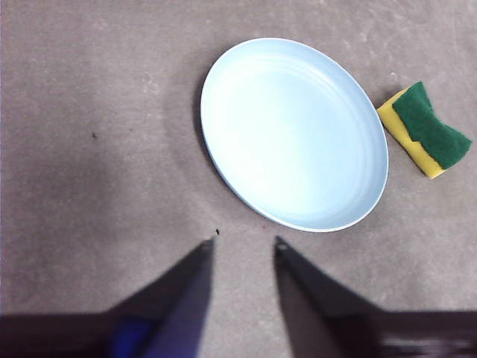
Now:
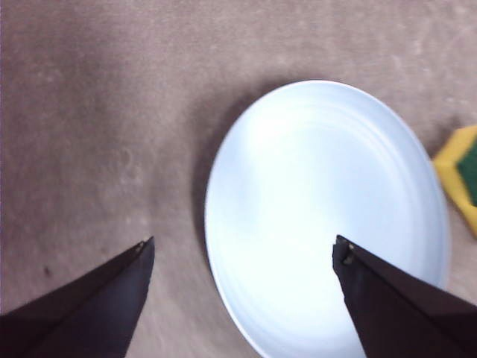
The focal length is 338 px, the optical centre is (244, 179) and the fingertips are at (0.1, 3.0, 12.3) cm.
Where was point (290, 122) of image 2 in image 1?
[262, 68]
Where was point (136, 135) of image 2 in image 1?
[154, 66]
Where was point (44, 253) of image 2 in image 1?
[92, 125]
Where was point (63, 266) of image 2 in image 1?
[104, 134]
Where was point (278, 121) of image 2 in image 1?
[253, 66]
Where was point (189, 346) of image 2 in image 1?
[190, 199]
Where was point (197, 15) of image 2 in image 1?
[197, 2]
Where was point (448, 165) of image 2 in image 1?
[388, 109]
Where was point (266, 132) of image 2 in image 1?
[244, 72]
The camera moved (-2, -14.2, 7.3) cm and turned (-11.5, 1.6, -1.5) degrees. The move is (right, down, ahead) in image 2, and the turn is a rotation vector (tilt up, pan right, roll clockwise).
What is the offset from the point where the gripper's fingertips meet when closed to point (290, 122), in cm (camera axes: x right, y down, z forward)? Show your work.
In image 1: (262, 68)
Lens distortion: small
With the camera's turn undone = (262, 68) rotated by (11.5, -1.6, 1.5) degrees = (258, -13)
Parallax in y = -13 - 122 = -135 px
Pixels from centre = -13 - 179 = -192 px
Depth = (focal length × move down - pixels from centre × move ahead) / parallax = (338 × (-14.2) - (-192) × 7.3) / (-135) = (-4799.6 - (-1401.6)) / (-135) = -3398 / (-135) = 25.2 cm
Right of the camera = (x - centre x) × depth / focal length = (290 - 244) × 25.2 / 338 = 3.4 cm
Down from the camera = (y - centre y) × depth / focal length = (122 - 179) × 25.2 / 338 = -4.2 cm
Offset = (right, down, depth) - fingertips = (3.4, -4.2, 25.2) - (0.1, 3.0, 12.3) = (3.3, -7.2, 12.9) cm
Is that point where the fingertips would close? no
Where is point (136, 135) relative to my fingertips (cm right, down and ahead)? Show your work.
In image 1: (154, 66)
Lens distortion: small
With the camera's turn undone = (154, 66) rotated by (11.5, -1.6, 1.5) degrees = (139, -20)
Parallax in y = -20 - 135 = -155 px
Pixels from centre = -20 - 179 = -199 px
Depth = (focal length × move down - pixels from centre × move ahead) / parallax = (338 × (-14.2) - (-199) × 7.3) / (-155) = (-4799.6 - (-1452.7)) / (-155) = -3346.9 / (-155) = 21.6 cm
Right of the camera = (x - centre x) × depth / focal length = (136 - 244) × 21.6 / 338 = -6.9 cm
Down from the camera = (y - centre y) × depth / focal length = (135 - 179) × 21.6 / 338 = -2.8 cm
Offset = (right, down, depth) - fingertips = (-6.9, -2.8, 21.6) - (0.1, 3.0, 12.3) = (-7.0, -5.8, 9.3) cm
Is that point where the fingertips would close? no
